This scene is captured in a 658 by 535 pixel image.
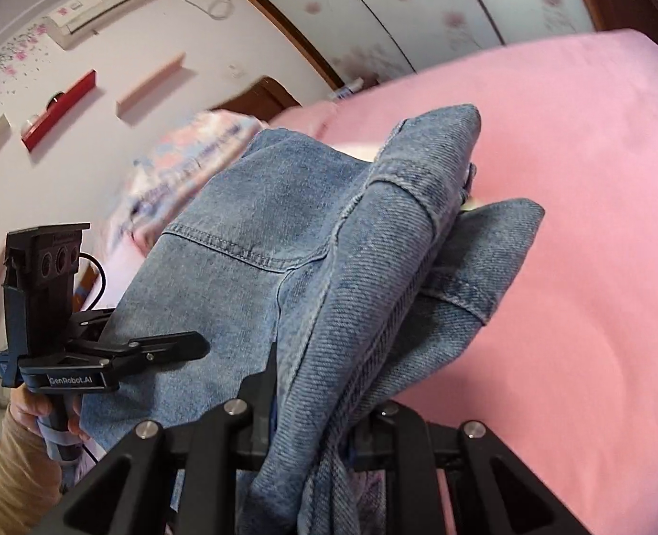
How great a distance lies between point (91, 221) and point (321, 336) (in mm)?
1470

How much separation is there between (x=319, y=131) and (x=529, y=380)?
52.15 inches

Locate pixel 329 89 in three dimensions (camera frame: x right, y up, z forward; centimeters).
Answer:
(2.8, 140.4, 200.3)

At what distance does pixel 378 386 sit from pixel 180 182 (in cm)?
81.7

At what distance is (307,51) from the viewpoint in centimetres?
179.8

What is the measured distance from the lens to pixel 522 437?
21.6 cm

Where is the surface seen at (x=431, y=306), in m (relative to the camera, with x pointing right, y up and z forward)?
(0.038, -0.014, 0.103)

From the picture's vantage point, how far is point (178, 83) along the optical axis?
124.8 centimetres

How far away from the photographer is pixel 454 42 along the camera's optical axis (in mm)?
1299

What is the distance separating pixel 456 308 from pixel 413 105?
1014 millimetres

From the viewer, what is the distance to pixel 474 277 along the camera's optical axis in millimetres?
104

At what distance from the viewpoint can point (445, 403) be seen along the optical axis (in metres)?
0.30

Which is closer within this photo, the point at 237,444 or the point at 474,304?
the point at 237,444

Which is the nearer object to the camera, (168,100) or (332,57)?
(168,100)

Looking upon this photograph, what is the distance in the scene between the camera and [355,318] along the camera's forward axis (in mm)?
79

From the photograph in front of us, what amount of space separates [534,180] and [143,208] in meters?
0.89

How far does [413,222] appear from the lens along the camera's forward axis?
0.275 ft

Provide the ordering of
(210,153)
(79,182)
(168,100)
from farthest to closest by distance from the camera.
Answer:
(168,100) → (79,182) → (210,153)

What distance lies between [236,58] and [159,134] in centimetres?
75.7

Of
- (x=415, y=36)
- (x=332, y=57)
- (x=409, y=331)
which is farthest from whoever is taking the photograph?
(x=332, y=57)

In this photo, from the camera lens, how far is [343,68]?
6.170 ft

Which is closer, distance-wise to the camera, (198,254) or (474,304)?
(474,304)

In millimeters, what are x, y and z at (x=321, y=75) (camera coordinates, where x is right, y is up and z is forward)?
(-36, 1503, 1943)
